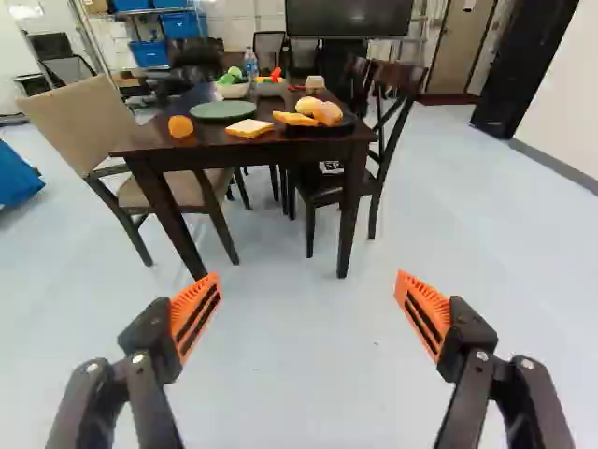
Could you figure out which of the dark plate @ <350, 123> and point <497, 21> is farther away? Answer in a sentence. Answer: Between the dark plate @ <350, 123> and point <497, 21>, the object deeper in the scene is point <497, 21>.
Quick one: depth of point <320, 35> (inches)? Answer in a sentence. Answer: The z-distance from the camera to point <320, 35> is 123.2 in.
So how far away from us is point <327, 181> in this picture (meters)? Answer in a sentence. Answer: Point <327, 181> has a depth from the camera of 1.045 m.
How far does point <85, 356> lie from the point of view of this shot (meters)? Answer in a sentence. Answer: In this image, the depth of point <85, 356> is roughly 0.890 m.
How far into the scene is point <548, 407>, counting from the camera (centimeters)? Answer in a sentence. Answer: Seen from the camera, point <548, 407> lies at a depth of 8.1 cm.
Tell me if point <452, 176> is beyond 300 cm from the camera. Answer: no
